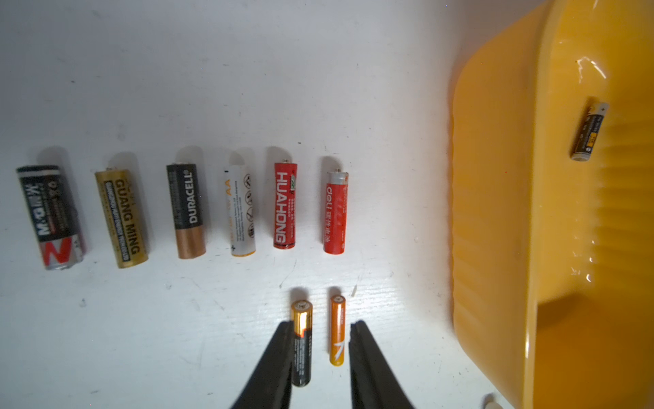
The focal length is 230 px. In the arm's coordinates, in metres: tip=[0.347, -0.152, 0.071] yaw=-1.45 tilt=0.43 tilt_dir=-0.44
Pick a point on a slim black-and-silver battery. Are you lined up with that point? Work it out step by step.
Slim black-and-silver battery: pixel (582, 151)
Going straight down, the gripper lands at: (304, 273)
Gap right in the picture ≈ 0.215 m
Gap up in the picture ≈ 0.076 m
Picture right, in the arm's axes = (cos(yaw), sin(yaw)) = (cos(-1.45), sin(-1.45)) = (0.121, -0.993)
Picture up, in the arm's axes = (-sin(yaw), cos(yaw)) = (0.993, 0.121)
Move = gap right · picture right + gap up · picture up = 0.215 · (0.121, -0.993) + 0.076 · (0.993, 0.121) = (0.101, -0.204) m
New position = tip + move = (0.347, -0.152) + (0.101, -0.204) = (0.448, -0.356) m
Length of the move = √(0.101² + (-0.204)²) = 0.228 m
Lined up (within 0.02 m)? 0.228 ≥ 0.02, so no
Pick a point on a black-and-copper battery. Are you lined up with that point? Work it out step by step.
Black-and-copper battery: pixel (300, 308)
Going straight down, the gripper lands at: (304, 273)
Gap right in the picture ≈ -0.003 m
Gap up in the picture ≈ -0.018 m
Picture right, in the arm's axes = (cos(yaw), sin(yaw)) = (cos(-1.45), sin(-1.45)) = (0.121, -0.993)
Picture up, in the arm's axes = (-sin(yaw), cos(yaw)) = (0.993, 0.121)
Move = gap right · picture right + gap up · picture up = -0.003 · (0.121, -0.993) + (-0.018) · (0.993, 0.121) = (-0.018, 0.001) m
New position = tip + move = (0.347, -0.152) + (-0.018, 0.001) = (0.329, -0.151) m
Length of the move = √((-0.018)² + 0.001²) = 0.018 m
Lined up (within 0.02 m)? 0.018 < 0.02, so yes
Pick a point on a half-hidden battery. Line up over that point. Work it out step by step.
Half-hidden battery: pixel (121, 213)
Going straight down, the gripper lands at: (304, 273)
Gap right in the picture ≈ -0.093 m
Gap up in the picture ≈ 0.042 m
Picture right, in the arm's axes = (cos(yaw), sin(yaw)) = (cos(-1.45), sin(-1.45)) = (0.121, -0.993)
Picture up, in the arm's axes = (-sin(yaw), cos(yaw)) = (0.993, 0.121)
Move = gap right · picture right + gap up · picture up = -0.093 · (0.121, -0.993) + 0.042 · (0.993, 0.121) = (0.030, 0.097) m
New position = tip + move = (0.347, -0.152) + (0.030, 0.097) = (0.377, -0.055) m
Length of the move = √(0.030² + 0.097²) = 0.102 m
Already lined up (within 0.02 m)? 0.102 ≥ 0.02, so no
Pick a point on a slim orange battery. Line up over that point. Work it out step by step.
Slim orange battery: pixel (337, 331)
Going straight down, the gripper lands at: (304, 273)
Gap right in the picture ≈ 0.021 m
Gap up in the picture ≈ -0.036 m
Picture right, in the arm's axes = (cos(yaw), sin(yaw)) = (cos(-1.45), sin(-1.45)) = (0.121, -0.993)
Picture up, in the arm's axes = (-sin(yaw), cos(yaw)) = (0.993, 0.121)
Move = gap right · picture right + gap up · picture up = 0.021 · (0.121, -0.993) + (-0.036) · (0.993, 0.121) = (-0.033, -0.025) m
New position = tip + move = (0.347, -0.152) + (-0.033, -0.025) = (0.314, -0.177) m
Length of the move = √((-0.033)² + (-0.025)²) = 0.041 m
Already lined up (within 0.02 m)? 0.041 ≥ 0.02, so no
